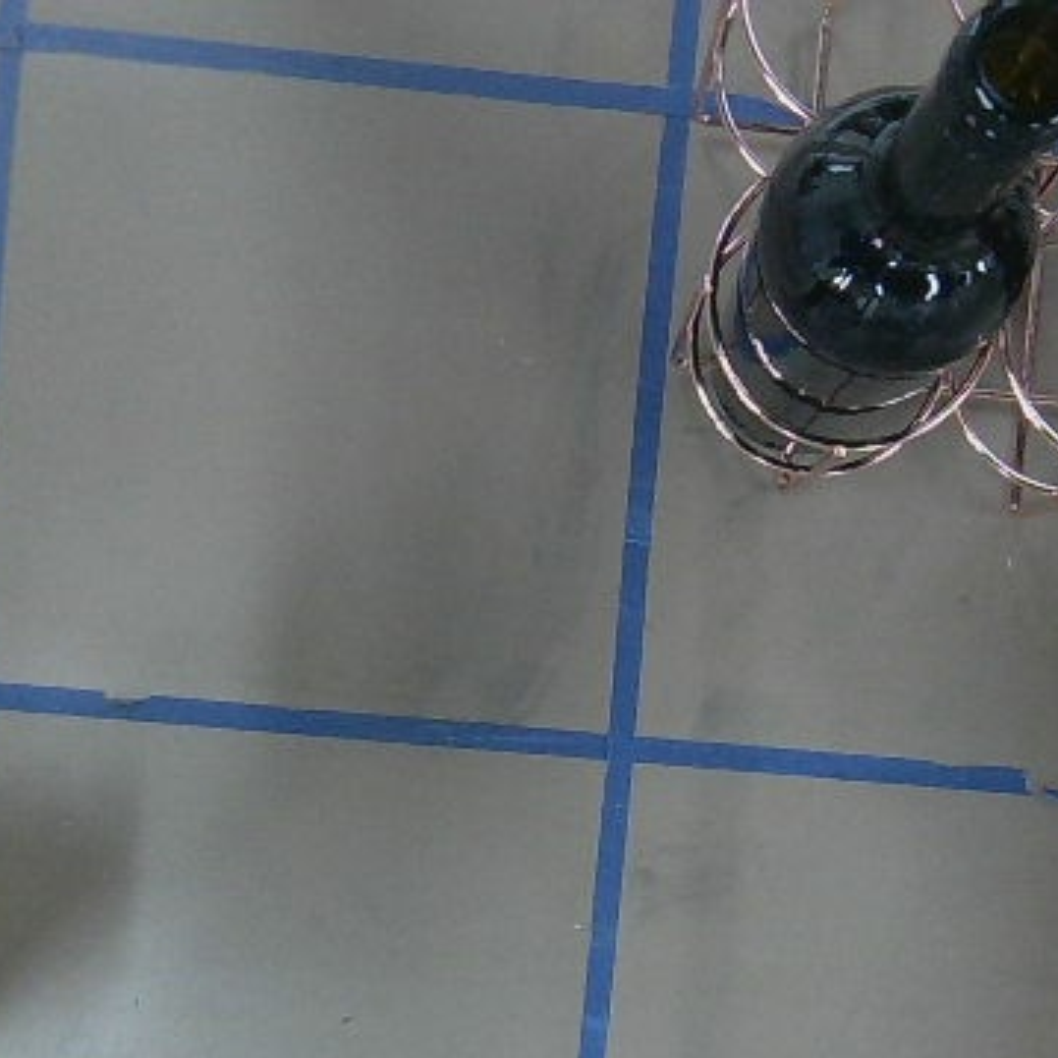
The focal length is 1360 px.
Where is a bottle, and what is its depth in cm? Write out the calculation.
Position in the image: (894, 237)
Opposite edges: (781, 161), (1027, 274)
Apparent size = √((1027 − 781)² + (274 − 161)²) = 271 px
Physical size ≈ 6.9 cm
Distance from the camera = focal length × physical size ÷ apparent size = 1360 × 6.9 ÷ 271 = 34.6 cm
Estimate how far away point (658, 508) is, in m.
0.503
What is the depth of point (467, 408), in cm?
49.9
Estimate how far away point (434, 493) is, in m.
0.499
